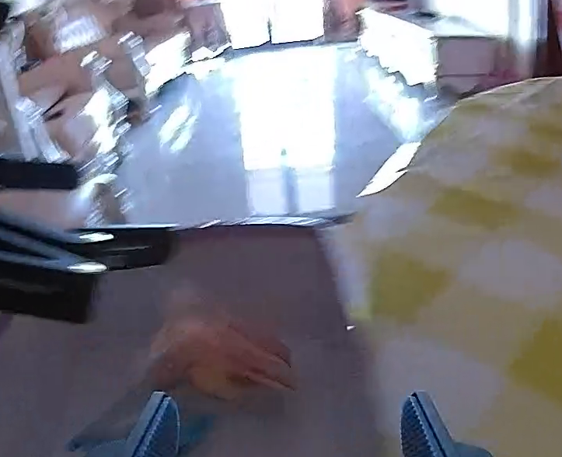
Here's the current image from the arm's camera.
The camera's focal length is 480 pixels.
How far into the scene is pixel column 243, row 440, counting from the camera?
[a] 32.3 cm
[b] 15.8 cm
a

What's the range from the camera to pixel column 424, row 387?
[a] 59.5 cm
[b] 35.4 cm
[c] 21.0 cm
c

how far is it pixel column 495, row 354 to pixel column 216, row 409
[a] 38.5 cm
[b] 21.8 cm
b

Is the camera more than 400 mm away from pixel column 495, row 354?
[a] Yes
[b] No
b

